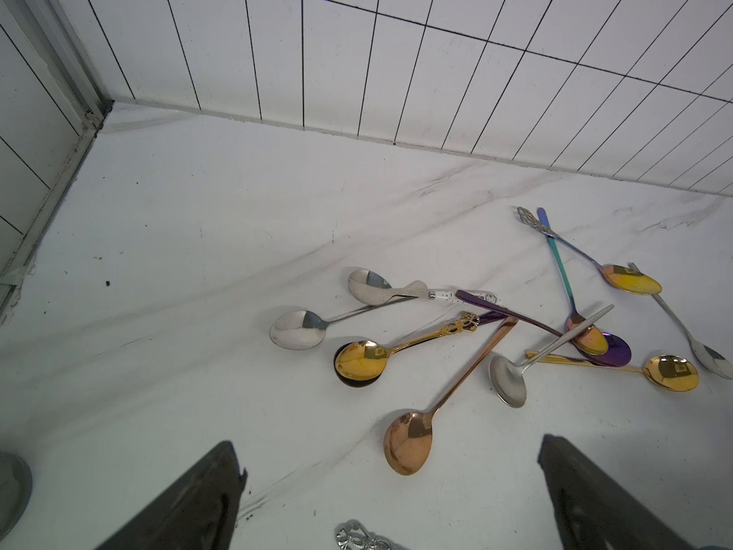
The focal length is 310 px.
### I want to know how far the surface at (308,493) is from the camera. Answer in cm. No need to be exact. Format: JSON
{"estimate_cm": 24}

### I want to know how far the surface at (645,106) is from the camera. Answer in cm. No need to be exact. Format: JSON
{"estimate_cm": 42}

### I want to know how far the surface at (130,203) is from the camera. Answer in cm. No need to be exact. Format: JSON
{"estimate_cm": 33}

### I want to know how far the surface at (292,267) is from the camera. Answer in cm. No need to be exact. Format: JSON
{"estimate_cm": 33}

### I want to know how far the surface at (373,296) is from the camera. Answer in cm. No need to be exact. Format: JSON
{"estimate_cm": 32}

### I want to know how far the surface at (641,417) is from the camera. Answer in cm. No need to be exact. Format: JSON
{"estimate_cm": 32}

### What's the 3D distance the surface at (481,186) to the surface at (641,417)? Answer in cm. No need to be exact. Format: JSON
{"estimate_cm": 32}

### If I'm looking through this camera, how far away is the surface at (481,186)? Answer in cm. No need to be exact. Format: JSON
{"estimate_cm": 44}

